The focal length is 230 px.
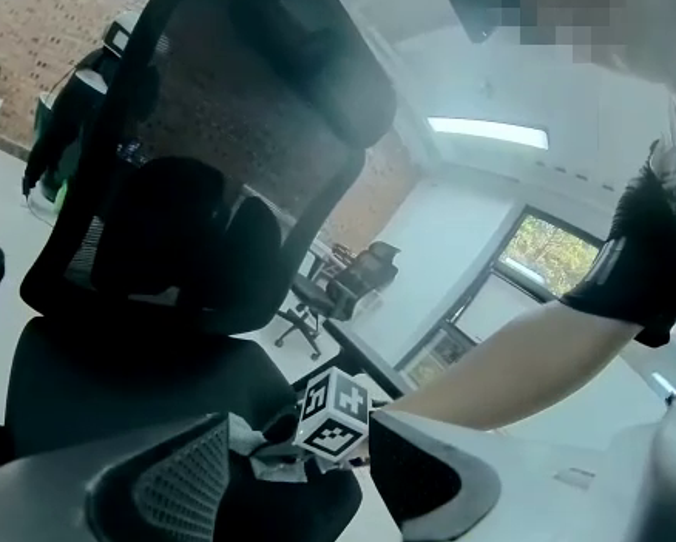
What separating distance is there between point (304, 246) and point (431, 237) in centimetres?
259.6

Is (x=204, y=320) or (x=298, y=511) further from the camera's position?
(x=204, y=320)

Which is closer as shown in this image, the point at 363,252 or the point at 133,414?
the point at 133,414

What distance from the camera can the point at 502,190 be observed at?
8.056 feet

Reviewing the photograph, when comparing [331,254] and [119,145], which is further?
[331,254]

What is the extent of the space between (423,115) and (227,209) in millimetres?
3004

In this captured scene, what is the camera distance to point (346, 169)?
52.6 centimetres

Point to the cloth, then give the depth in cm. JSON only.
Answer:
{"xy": [264, 447], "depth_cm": 27.9}

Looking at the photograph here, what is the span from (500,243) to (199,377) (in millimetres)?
3023

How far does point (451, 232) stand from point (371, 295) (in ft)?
3.92

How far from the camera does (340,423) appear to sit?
21.9 centimetres

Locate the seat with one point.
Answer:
[131,376]

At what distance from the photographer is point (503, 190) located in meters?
2.45

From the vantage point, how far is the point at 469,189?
8.959ft

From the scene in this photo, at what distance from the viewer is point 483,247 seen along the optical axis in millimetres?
2337

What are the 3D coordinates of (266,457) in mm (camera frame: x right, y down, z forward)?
(-101, 280, 271)

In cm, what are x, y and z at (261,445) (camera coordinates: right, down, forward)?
(-11.2, 26.9, 28.6)

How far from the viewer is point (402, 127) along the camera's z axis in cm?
274.0

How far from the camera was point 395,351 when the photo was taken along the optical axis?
244.2 cm
